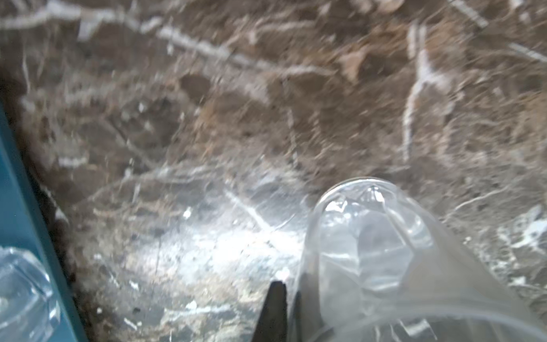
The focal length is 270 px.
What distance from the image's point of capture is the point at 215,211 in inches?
6.48

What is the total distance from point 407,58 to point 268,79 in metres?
0.076

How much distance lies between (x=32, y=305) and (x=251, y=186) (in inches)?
5.15

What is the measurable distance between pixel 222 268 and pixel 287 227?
0.157 feet

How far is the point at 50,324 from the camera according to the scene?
0.176 m

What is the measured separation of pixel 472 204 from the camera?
0.511 ft

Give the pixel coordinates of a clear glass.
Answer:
[375,249]

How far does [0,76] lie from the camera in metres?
0.147

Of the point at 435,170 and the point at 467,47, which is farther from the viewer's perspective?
the point at 435,170

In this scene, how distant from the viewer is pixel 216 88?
0.471 ft

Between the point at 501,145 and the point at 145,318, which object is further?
the point at 145,318

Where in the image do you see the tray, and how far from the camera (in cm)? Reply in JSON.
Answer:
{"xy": [22, 171], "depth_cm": 15.2}

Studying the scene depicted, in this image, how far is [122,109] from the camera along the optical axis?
0.149 m

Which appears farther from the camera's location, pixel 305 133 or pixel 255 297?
pixel 255 297

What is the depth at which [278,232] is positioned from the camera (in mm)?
167

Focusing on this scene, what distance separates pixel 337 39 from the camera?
13.3 cm

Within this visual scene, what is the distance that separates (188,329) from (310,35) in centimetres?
18.8

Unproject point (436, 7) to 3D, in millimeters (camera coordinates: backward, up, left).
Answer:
(-125, 80, -85)

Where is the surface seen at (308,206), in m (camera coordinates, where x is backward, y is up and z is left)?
(-0.161, -0.019, -0.022)
